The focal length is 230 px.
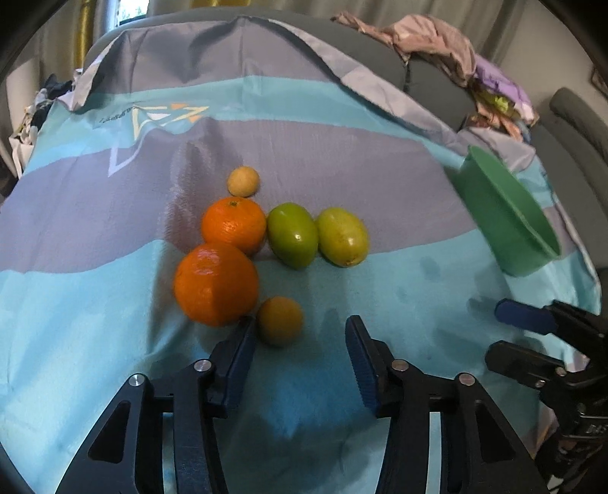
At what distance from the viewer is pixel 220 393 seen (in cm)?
6.6

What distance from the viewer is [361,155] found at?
0.796 ft

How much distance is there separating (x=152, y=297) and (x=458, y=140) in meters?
0.58

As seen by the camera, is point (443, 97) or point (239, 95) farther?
point (443, 97)

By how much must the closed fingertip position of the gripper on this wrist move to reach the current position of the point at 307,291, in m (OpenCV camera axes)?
(0.003, -0.015, 0.023)

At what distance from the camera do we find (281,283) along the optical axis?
0.15 metres

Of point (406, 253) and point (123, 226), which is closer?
point (123, 226)

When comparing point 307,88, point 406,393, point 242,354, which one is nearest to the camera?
point 406,393

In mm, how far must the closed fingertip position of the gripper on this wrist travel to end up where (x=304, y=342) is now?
14

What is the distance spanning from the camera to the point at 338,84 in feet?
1.22

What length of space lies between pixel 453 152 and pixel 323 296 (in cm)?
45.1

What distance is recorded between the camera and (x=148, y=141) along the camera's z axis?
184 millimetres

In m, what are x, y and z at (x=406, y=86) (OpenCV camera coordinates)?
(0.257, -0.435, 0.422)

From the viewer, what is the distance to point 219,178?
17.8 centimetres

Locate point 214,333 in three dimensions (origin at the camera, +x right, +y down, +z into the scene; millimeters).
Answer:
(-48, 40, 118)

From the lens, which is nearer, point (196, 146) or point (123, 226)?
point (123, 226)

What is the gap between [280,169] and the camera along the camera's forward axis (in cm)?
21.2

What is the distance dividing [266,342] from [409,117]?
50.6 centimetres

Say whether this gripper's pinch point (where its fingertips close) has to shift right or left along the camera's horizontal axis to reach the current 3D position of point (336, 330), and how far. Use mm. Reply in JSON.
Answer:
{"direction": "right", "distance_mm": 21}

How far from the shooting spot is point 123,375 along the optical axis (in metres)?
0.07

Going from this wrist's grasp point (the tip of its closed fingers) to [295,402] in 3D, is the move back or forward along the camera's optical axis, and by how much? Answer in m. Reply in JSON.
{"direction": "back", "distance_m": 0.027}

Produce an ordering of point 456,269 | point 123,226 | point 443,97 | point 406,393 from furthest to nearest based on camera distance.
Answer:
point 443,97 > point 456,269 > point 123,226 > point 406,393

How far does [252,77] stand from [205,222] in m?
0.38

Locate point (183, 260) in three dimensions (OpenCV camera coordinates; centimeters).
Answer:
(-6.2, 0.0, 11.0)

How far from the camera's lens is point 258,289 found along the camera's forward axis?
0.479ft

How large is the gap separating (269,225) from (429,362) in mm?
144

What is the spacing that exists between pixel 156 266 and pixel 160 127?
220mm
